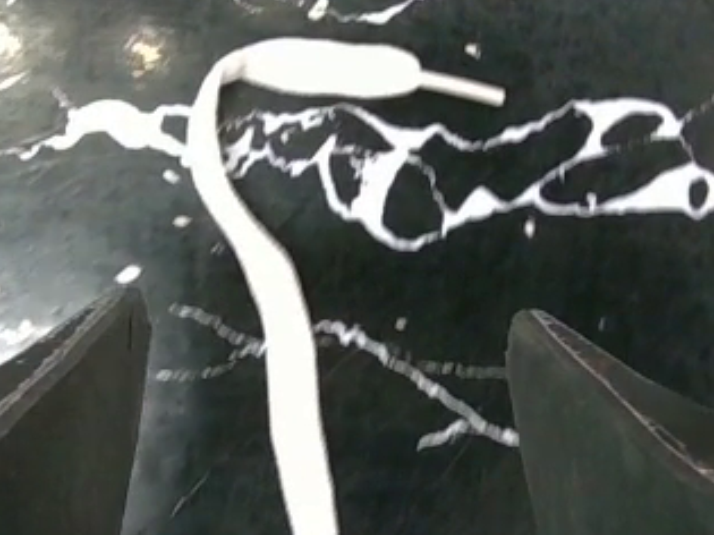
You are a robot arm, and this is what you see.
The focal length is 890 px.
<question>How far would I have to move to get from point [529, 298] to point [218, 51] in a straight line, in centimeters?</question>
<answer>8 cm or so.</answer>
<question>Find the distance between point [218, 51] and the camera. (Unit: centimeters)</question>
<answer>Somewhere near 18 cm.</answer>
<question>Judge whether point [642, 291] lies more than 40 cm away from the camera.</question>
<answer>no</answer>
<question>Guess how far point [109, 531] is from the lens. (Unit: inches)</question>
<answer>5 in or so.</answer>
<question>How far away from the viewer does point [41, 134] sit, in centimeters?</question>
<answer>Roughly 18 cm.</answer>
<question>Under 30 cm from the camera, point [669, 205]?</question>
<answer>yes</answer>
